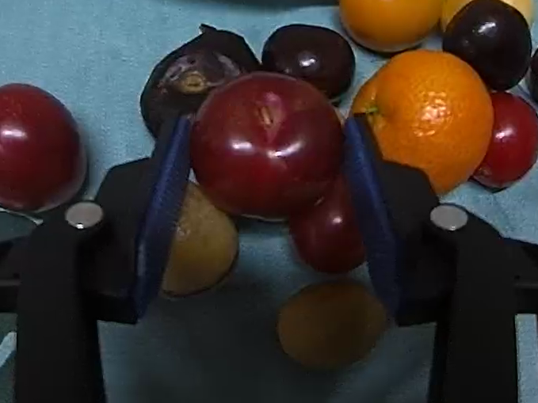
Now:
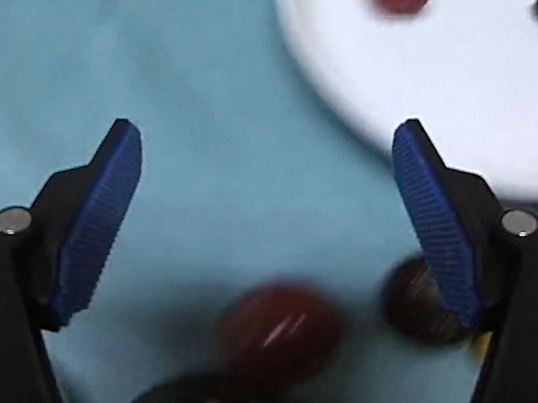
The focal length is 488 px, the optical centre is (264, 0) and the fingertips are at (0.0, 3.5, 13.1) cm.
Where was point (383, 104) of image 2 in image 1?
out of view
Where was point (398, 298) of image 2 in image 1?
[150, 94]
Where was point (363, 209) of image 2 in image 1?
[127, 24]
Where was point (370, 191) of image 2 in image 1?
[136, 8]
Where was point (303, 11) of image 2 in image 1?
out of view
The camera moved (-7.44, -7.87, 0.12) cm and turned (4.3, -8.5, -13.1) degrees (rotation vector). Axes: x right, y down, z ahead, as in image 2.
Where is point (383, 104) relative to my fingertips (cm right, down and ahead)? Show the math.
Same point in image 1: out of view, so can't triangulate
Estimated depth ≈ 24.3 cm
Right of the camera ≈ 6.2 cm
Down from the camera ≈ 5.4 cm
Offset = (right, down, depth) - fingertips = (6.2, 5.4, 24.3) - (0.0, 3.5, 13.1) = (6.2, 1.9, 11.2) cm
If I closed now, would that point be between the fingertips? no
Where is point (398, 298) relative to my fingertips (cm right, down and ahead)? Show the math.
Same point in image 1: (150, 94)
Lens distortion: too large to triangulate
Estimated depth ≈ 15.7 cm
Right of the camera ≈ 5.2 cm
Down from the camera ≈ 11.5 cm
Offset = (right, down, depth) - fingertips = (5.2, 11.5, 15.7) - (0.0, 3.5, 13.1) = (5.2, 8.0, 2.6) cm
If I closed now, would that point be between the fingertips? no
